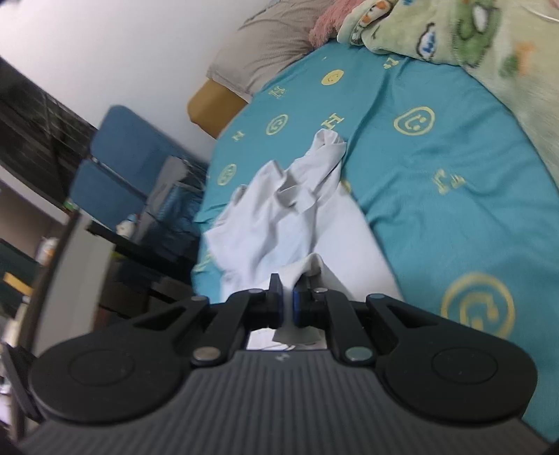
(1) If you measured straight from the shirt @ (279, 217) to point (450, 265) with a ruler, what would you get?
(A) 44.1 cm
(B) 25.7 cm
Solution: B
(2) Give me the range from the camera to the shirt @ (279, 217).
(A) 116.9 cm
(B) 68.6 cm
(C) 199.3 cm
(D) 40.2 cm
Solution: D
(3) Check which of point (437, 99) and point (488, 322) is farther from the camera.
(A) point (488, 322)
(B) point (437, 99)
Solution: B
(4) Any idea how far point (428, 165) is from point (433, 28)?
(A) 6.1 cm
(B) 10.5 cm
(C) 18.0 cm
(D) 30.8 cm
Solution: D
(5) Find the distance between point (428, 165) and the camera.
(A) 12.8 cm
(B) 47.0 cm
(C) 19.8 cm
(D) 30.5 cm
Solution: D
(6) Estimate depth: point (450, 265).
(A) 22.3 cm
(B) 33.9 cm
Solution: A
(7) Where along the depth axis is point (91, 157), counting from the camera?
(A) 56.6 cm
(B) 123.2 cm
Solution: B
